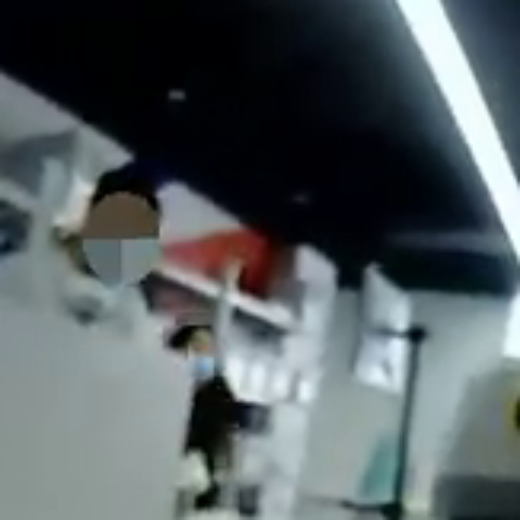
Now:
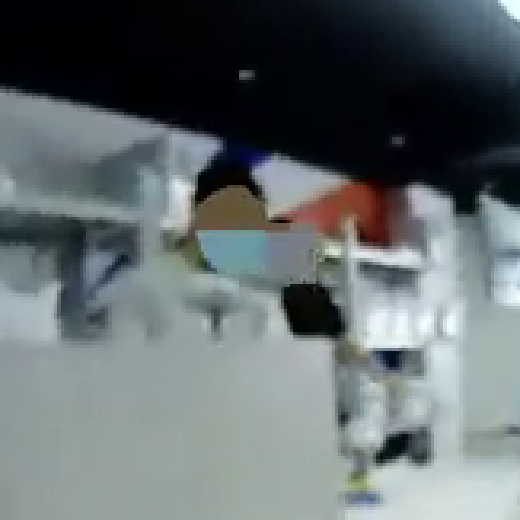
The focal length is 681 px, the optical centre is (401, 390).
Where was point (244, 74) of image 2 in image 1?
[174, 94]
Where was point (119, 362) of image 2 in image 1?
[0, 317]
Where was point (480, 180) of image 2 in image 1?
[369, 255]
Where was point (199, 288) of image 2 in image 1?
[74, 289]
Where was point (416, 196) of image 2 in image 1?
[303, 257]
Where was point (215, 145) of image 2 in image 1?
[125, 156]
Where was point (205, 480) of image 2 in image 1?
[45, 463]
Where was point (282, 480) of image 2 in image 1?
[119, 485]
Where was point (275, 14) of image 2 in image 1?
[221, 42]
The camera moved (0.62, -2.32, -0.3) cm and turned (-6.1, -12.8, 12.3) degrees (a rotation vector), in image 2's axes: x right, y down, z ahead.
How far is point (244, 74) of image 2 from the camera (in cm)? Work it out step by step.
Same point in image 1: (174, 94)
Lens distortion: too large to triangulate
Depth by eye: about 342.0 cm
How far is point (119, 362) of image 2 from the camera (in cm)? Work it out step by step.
Same point in image 1: (0, 317)
Lens distortion: too large to triangulate
Depth by eye: about 46.4 cm
